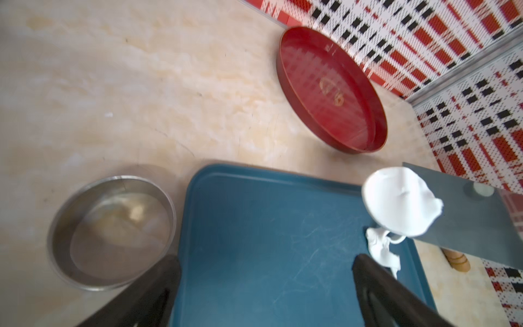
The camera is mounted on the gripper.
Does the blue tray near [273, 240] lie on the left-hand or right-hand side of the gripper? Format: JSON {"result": "right"}
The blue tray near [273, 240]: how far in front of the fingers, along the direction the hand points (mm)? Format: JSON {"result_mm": 83}
